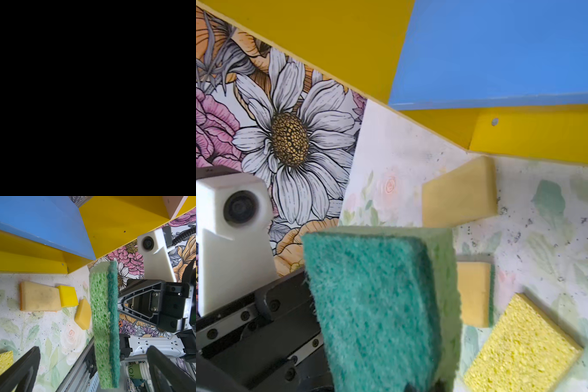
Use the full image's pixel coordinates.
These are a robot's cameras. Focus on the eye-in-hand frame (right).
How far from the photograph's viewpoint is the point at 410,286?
8.0cm

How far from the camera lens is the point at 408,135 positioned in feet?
1.74

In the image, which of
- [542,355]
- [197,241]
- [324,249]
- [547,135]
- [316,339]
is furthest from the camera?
[547,135]

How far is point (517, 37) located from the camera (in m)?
0.19

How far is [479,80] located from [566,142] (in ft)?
0.43

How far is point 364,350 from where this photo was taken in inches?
3.93

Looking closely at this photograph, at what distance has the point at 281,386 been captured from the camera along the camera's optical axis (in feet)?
0.60

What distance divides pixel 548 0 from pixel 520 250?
0.699 ft

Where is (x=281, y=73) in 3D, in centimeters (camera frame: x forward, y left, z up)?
(64.8, 22.0, 22.7)

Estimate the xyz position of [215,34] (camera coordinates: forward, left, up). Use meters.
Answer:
(0.587, 0.307, 0.262)

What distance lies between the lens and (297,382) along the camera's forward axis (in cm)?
19.1

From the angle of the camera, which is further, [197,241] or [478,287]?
[478,287]

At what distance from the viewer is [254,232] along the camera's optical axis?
0.626ft

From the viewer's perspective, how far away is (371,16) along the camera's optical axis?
0.29 m

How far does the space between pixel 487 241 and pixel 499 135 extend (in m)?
0.12

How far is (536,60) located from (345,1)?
0.601 feet

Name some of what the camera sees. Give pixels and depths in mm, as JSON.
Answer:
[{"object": "sponge", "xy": [377, 316], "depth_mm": 92}]

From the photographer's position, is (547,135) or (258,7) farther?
(547,135)
